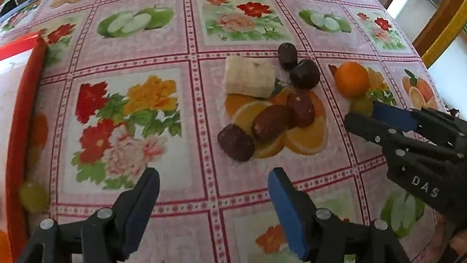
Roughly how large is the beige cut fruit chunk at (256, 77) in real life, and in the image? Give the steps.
True size ~ 3.7 cm
Edges: (224, 73), (275, 80)
Size in pixels = sqrt((275 - 224)**2 + (80 - 73)**2) = 51 px
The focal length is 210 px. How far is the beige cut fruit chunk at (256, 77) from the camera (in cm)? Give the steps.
Distance from the camera = focal length * true size / size in pixels = 210 * 3.7 / 51 = 15.2 cm
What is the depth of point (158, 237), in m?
0.12
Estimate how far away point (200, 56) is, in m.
0.18
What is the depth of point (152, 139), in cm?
14.7
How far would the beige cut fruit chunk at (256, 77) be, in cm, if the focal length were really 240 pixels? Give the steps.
Distance from the camera = focal length * true size / size in pixels = 240 * 3.7 / 51 = 17.4 cm
